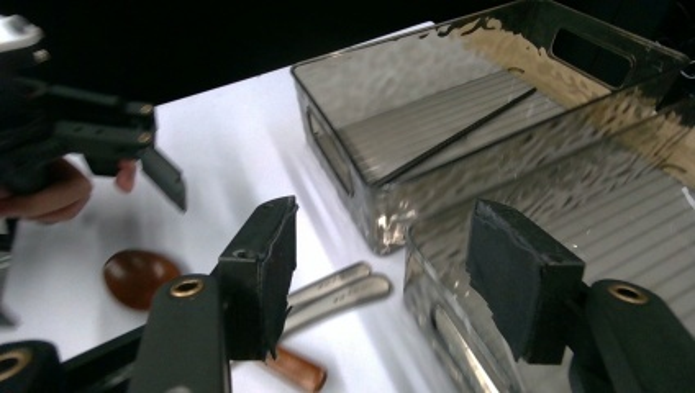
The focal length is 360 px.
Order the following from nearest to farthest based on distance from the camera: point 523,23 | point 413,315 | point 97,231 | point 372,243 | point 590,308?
point 590,308 < point 413,315 < point 372,243 < point 97,231 < point 523,23

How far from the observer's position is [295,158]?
1.098 feet

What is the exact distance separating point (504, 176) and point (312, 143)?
0.157m

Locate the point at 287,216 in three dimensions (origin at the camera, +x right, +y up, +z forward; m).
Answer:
(-0.015, -0.005, 0.088)

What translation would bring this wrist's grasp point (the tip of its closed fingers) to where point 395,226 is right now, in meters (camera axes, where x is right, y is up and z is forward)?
(0.023, -0.013, 0.120)

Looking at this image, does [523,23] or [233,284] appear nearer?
[233,284]

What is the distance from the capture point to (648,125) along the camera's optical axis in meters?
0.224

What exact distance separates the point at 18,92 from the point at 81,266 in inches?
5.51

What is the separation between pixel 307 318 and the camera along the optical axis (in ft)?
0.745

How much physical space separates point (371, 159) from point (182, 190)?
167mm

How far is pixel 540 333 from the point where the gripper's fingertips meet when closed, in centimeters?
5.5

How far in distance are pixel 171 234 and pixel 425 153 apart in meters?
0.226

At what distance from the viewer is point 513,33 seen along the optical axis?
0.367 m

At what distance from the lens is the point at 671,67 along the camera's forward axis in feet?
0.827

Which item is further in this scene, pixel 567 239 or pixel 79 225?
pixel 79 225

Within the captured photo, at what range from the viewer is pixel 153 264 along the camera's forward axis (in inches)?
9.86

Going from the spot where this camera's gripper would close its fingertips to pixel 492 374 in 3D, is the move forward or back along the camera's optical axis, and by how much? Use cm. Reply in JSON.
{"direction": "forward", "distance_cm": 2.5}

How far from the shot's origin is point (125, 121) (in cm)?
22.0

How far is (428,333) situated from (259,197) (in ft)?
0.580

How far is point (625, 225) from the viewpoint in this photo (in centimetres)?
25.5

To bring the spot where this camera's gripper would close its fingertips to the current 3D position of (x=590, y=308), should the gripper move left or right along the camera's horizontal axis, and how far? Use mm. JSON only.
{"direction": "right", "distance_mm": 35}

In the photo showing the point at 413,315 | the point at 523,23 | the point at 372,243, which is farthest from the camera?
the point at 523,23

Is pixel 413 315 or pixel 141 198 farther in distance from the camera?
pixel 141 198

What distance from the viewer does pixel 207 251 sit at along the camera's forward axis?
27.5cm

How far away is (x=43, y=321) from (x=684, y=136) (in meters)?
0.482

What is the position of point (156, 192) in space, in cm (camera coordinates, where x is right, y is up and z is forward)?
(-17.3, 0.4, 32.2)

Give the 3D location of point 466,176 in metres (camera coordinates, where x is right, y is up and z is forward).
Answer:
(0.074, 0.013, 0.223)
